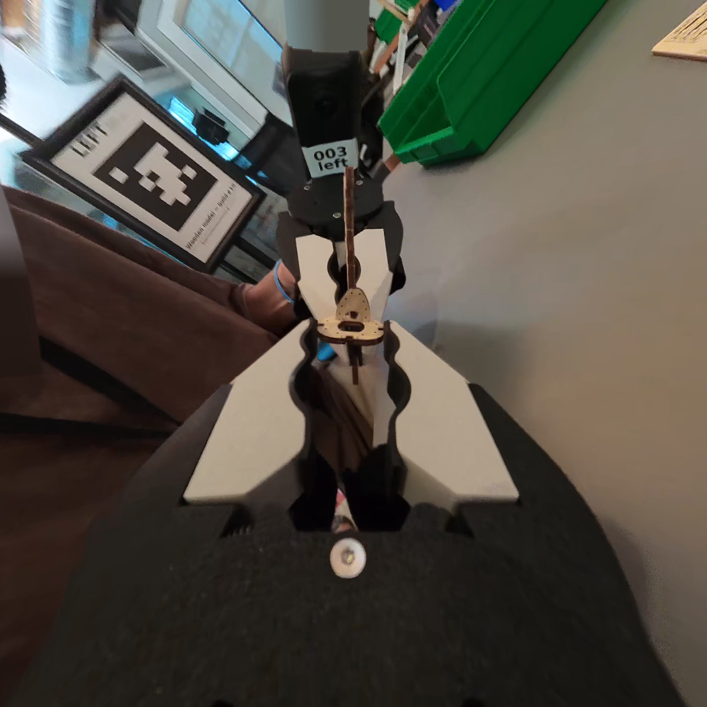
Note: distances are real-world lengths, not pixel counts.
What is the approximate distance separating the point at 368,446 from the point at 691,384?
0.22 m

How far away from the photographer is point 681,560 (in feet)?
0.35

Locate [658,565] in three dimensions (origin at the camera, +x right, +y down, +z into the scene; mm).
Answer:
(113, 79, 110)

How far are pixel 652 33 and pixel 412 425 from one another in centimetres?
41.0

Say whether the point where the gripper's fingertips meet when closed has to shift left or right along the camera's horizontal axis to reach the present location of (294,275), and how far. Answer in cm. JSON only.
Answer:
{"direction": "left", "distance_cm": 3.7}

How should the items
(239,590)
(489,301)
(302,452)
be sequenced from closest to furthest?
(239,590), (302,452), (489,301)

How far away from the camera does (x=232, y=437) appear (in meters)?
0.08

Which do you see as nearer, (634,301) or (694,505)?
(694,505)

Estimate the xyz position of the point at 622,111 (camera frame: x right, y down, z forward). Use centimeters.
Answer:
(21.1, -19.0, 23.3)

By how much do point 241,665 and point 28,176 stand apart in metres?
3.77

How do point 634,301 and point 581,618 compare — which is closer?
point 581,618

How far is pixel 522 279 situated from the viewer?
0.745 feet

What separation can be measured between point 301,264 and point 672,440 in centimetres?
20.6

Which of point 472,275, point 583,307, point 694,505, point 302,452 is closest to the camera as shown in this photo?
point 302,452

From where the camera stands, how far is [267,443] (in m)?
0.07

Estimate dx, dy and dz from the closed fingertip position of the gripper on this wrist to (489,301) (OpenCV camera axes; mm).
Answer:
(112, -27, 90)

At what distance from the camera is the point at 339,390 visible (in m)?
0.39

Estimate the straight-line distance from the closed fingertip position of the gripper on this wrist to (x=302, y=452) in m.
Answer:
0.09

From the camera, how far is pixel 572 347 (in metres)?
0.17

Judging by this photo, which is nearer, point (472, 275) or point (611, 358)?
point (611, 358)

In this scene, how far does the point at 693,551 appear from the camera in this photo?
0.346 feet

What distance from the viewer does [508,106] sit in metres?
0.35

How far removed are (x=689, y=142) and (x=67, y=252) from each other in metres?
0.49

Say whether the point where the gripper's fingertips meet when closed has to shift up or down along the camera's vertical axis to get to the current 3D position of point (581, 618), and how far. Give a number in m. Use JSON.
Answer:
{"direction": "down", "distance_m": 0.057}

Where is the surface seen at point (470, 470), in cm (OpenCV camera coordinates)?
(2.7, 2.7, 6.8)

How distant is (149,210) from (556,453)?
709 millimetres

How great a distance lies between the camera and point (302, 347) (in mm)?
111
